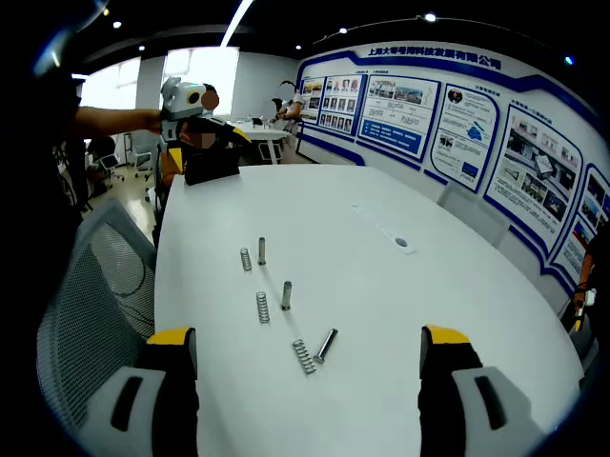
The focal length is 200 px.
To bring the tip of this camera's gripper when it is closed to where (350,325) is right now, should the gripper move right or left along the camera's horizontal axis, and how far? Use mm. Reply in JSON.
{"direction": "right", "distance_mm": 63}

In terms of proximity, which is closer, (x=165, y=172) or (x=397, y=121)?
(x=165, y=172)

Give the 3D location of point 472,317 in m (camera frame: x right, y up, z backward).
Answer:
(0.373, -0.186, -0.315)

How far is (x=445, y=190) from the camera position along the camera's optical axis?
2.933 ft

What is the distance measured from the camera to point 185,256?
1.160ft

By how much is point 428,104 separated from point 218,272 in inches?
99.96

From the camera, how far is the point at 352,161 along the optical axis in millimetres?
2990

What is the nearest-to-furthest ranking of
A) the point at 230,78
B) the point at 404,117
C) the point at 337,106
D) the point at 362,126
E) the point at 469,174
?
the point at 469,174 < the point at 404,117 < the point at 362,126 < the point at 337,106 < the point at 230,78

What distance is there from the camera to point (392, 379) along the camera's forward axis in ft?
0.71

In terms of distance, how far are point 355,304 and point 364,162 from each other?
2823mm

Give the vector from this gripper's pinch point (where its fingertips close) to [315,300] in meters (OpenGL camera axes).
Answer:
(0.007, -0.048, -0.202)

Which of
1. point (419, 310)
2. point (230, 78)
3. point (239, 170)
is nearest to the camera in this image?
point (419, 310)

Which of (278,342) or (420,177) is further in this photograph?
(420,177)

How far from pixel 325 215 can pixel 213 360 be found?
0.47m

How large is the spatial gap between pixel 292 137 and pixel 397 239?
2.42 meters

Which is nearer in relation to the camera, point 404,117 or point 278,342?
point 278,342

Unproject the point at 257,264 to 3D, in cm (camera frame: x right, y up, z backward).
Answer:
(-9.7, -5.5, -37.7)

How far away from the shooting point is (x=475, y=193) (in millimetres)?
1460

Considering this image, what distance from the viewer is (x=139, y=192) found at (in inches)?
84.59

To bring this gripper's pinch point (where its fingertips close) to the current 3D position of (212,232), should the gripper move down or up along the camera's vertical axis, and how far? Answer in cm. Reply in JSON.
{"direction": "up", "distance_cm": 6.9}

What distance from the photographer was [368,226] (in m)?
0.57

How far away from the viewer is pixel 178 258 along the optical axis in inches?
13.59

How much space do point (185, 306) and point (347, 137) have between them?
328.0 cm

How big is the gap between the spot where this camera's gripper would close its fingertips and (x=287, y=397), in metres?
0.15

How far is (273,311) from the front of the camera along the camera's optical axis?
0.30 metres

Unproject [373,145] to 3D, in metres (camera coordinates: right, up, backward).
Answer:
(0.917, 1.282, -2.539)

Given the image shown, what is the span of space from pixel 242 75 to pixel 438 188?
4541 millimetres
